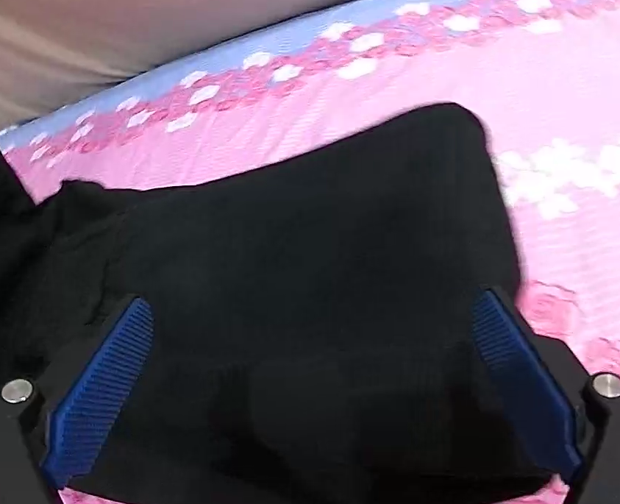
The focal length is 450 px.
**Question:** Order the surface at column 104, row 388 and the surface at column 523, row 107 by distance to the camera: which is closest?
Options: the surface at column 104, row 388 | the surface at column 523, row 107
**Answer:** the surface at column 104, row 388

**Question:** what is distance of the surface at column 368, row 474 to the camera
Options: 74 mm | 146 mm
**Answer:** 146 mm

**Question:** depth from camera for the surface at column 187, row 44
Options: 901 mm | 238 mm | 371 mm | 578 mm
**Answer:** 578 mm

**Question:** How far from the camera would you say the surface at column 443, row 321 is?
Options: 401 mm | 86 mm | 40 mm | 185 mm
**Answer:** 185 mm

